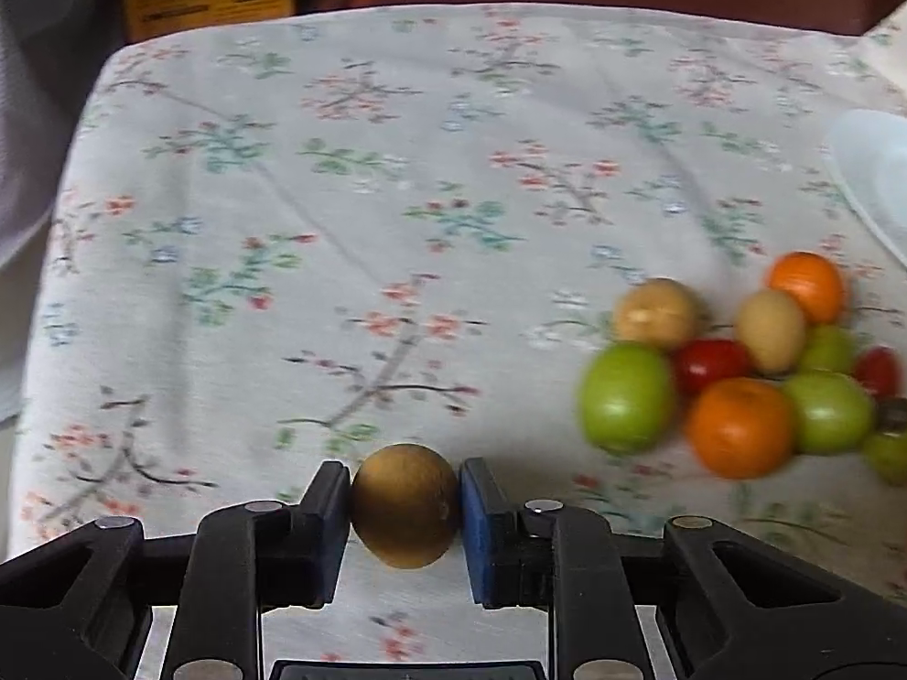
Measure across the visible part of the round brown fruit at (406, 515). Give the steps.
Actual size ≈ 2.6 cm
Endpoints: (406, 444), (406, 569)
Apparent size = 569 − 444 = 125 px
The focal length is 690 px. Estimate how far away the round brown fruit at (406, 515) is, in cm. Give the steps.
Distance from the camera = focal length × actual size / apparent size = 690 × 2.6 / 125 = 14.4 cm
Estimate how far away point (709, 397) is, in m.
0.190
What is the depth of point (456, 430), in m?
0.199
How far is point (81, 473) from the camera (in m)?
0.173
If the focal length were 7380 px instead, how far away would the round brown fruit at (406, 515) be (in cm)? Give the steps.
Distance from the camera = focal length × actual size / apparent size = 7380 × 2.6 / 125 = 153.5 cm
